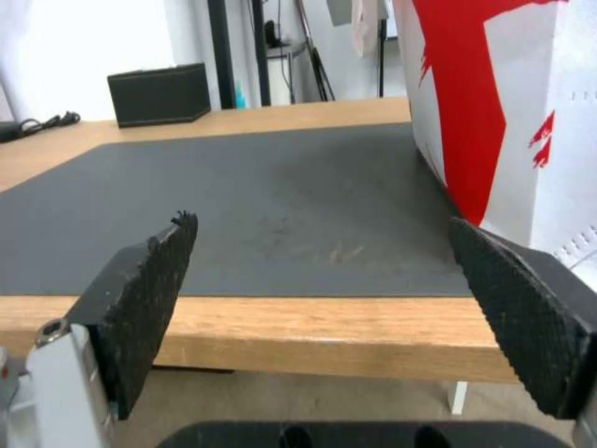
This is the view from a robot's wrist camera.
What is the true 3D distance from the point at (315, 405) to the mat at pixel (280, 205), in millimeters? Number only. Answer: 850
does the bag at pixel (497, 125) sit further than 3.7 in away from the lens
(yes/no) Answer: yes
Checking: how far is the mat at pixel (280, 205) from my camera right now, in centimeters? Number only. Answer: 34.0
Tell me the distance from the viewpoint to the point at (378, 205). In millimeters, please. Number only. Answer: 323
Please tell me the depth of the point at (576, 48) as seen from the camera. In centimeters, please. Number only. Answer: 16.2
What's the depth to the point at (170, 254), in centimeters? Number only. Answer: 10.7
